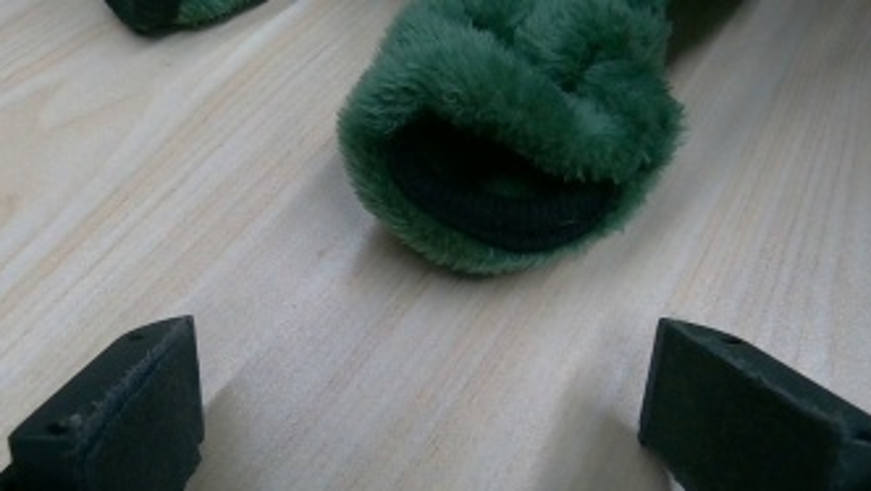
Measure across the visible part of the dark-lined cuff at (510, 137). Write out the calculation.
True size ≈ 6.3 cm
Endpoints: (339, 137), (678, 137)
Apparent size = 678 - 339 = 339 px
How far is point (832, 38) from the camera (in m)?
0.15
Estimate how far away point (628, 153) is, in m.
0.10
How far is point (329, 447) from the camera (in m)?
0.10
